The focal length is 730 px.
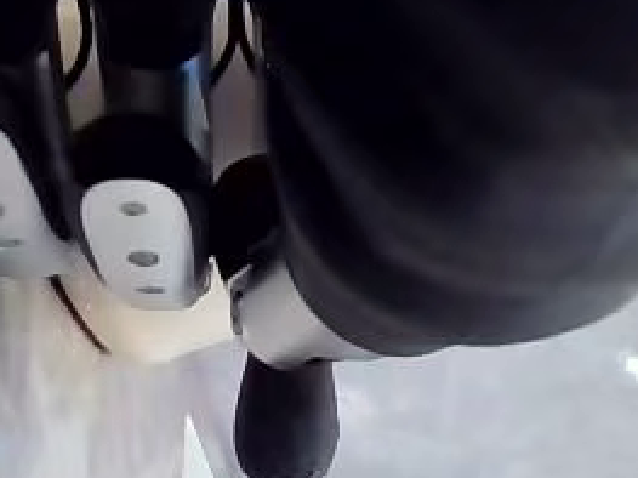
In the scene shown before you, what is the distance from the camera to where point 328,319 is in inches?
3.58

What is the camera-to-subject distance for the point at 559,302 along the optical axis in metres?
0.07

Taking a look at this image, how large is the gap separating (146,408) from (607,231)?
0.20 m

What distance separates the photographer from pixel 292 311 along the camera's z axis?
0.10 metres

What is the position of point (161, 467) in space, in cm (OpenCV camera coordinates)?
(-5.8, 8.4, 25.8)

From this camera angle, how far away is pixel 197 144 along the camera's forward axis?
0.11m

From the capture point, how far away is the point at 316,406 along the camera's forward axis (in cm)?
12.9

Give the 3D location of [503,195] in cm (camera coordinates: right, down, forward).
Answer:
(1.5, -0.3, 6.2)

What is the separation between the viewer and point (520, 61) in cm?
5.5

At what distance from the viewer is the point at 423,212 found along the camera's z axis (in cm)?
6.6

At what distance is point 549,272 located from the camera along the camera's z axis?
0.07m

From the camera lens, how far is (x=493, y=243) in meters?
0.07

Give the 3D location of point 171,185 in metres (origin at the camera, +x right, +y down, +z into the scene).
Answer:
(-0.020, -0.007, 0.096)
